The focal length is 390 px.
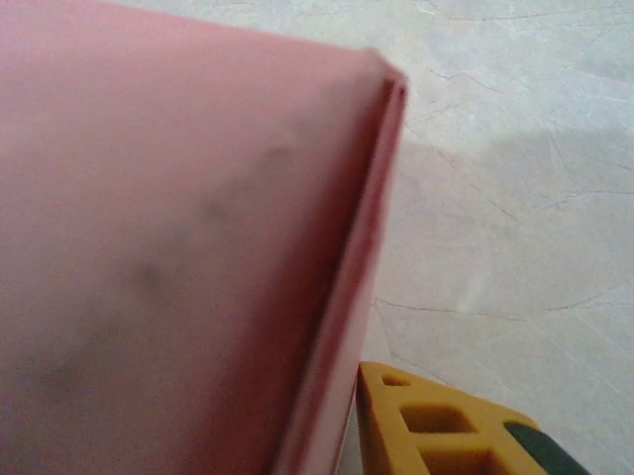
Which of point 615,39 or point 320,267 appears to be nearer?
point 320,267

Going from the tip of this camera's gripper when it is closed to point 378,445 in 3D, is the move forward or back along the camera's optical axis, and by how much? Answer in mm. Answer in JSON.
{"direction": "back", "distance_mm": 28}

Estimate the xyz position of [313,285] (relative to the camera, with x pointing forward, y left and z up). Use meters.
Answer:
(0.120, 0.000, -0.014)

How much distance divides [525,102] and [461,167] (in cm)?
4.3

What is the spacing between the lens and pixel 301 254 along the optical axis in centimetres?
12.5

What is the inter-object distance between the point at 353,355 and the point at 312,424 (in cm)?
2.3

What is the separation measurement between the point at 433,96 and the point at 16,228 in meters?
0.16

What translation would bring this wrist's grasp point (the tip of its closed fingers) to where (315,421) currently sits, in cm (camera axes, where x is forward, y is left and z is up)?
(0.7, 0.1, -1.2)

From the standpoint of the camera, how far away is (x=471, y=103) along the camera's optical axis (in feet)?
0.52

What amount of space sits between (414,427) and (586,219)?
0.10 meters

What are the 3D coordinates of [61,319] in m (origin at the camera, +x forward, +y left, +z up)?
(0.104, 0.068, -0.022)

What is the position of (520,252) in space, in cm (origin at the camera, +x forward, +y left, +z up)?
(12.8, -6.9, -0.5)

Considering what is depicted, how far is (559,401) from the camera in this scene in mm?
107

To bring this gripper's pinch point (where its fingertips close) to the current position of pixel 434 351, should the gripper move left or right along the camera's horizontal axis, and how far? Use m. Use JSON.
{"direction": "right", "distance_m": 0.035}

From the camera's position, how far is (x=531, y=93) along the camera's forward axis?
158 millimetres

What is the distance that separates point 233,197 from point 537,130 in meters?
0.12

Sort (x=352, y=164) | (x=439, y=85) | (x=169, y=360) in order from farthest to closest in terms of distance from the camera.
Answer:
(x=439, y=85) > (x=352, y=164) > (x=169, y=360)

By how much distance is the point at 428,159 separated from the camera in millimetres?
149

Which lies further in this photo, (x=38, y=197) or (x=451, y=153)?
(x=451, y=153)

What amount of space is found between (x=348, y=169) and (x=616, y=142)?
0.327ft

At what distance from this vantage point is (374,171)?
0.481ft

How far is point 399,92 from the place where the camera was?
0.547 feet

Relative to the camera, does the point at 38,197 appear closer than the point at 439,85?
Yes

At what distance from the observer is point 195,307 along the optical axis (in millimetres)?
110

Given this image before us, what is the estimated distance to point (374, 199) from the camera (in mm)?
141

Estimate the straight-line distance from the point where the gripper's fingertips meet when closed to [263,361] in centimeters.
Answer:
1.9

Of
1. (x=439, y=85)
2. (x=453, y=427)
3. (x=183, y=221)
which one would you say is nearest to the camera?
(x=453, y=427)
